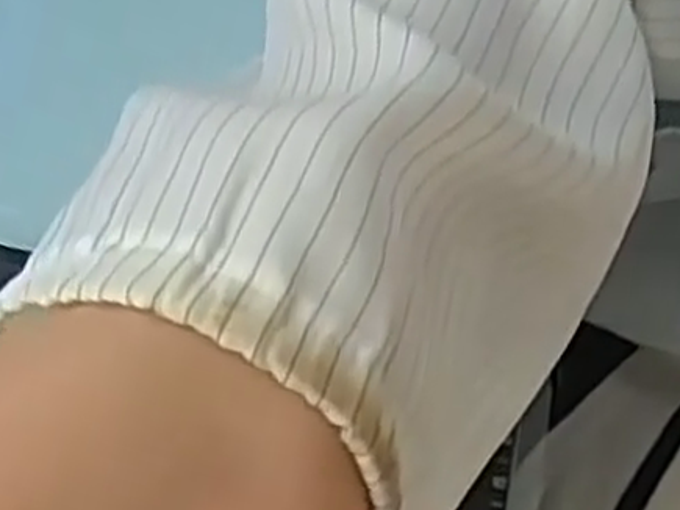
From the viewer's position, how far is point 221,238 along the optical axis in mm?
163

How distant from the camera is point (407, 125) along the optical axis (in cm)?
17.7

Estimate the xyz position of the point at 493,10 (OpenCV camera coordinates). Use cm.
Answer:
(3.0, -4.9, 22.7)

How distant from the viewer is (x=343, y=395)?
155 millimetres

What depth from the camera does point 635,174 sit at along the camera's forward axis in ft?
0.762

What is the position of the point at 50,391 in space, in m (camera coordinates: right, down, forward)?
(-0.037, 0.017, 0.145)

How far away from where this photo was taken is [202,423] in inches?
5.90

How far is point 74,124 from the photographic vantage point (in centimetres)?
66.4

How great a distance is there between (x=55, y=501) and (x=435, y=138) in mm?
82

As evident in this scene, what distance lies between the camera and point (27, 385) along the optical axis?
0.145 m

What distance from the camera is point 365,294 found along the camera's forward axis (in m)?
0.163

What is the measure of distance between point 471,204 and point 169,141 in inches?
2.07

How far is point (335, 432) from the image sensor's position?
154 mm

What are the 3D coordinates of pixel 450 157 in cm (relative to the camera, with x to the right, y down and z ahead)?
(1.8, -1.6, 18.5)
